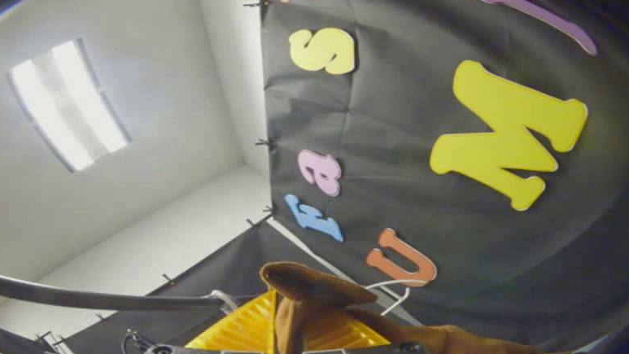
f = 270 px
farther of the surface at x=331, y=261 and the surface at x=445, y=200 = The surface at x=331, y=261
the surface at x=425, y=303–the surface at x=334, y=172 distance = 0.746 metres
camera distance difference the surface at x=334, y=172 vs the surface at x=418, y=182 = 0.225 metres
